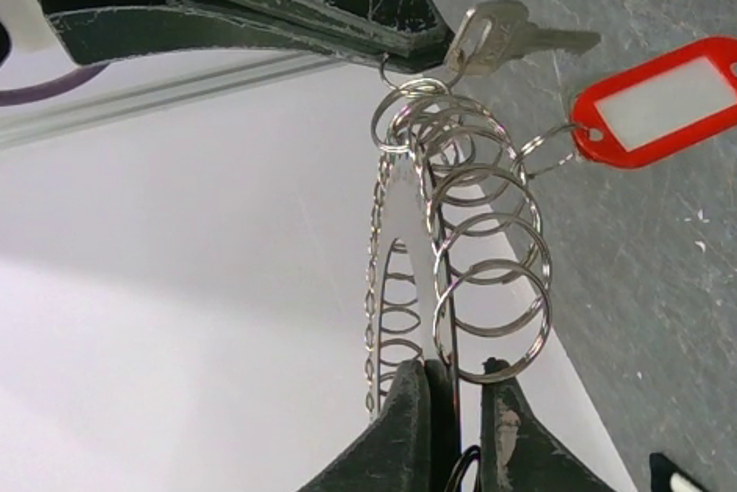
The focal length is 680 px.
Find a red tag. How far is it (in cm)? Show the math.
Position in the image: (697, 91)
Opposite edges: (654, 60), (690, 145)
Span in the image = √((690 − 654)² + (145 − 60)²) = 92 px
Physical span ≈ 2.0 cm
Distance = focal length × physical span / span in the image = 680 × 2.0 / 92 = 14.8 cm
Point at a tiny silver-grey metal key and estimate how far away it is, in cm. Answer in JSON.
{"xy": [499, 36], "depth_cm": 17.8}
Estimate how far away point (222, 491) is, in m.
0.769
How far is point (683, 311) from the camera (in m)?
0.567
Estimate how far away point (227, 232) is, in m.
0.911
